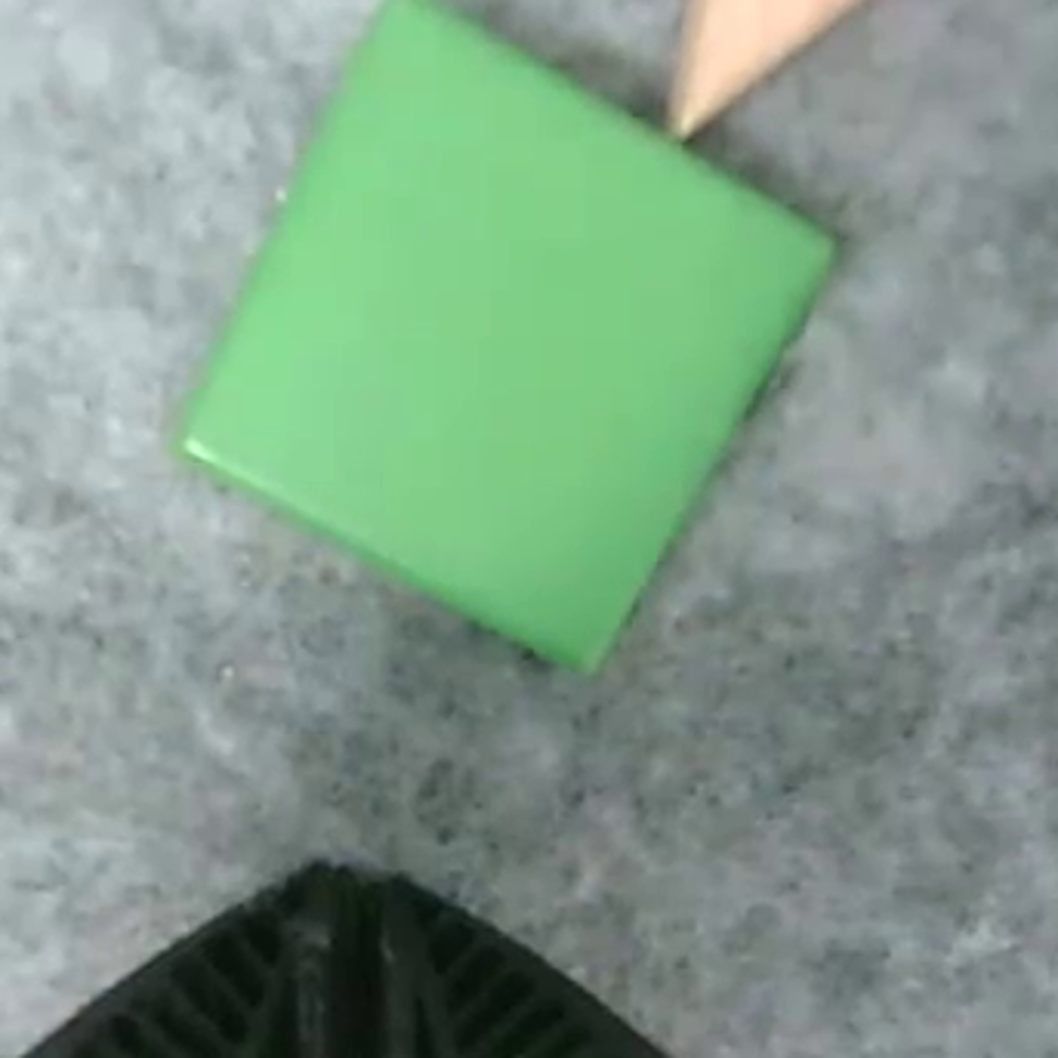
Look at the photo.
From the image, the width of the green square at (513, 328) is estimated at 1.4 inches.
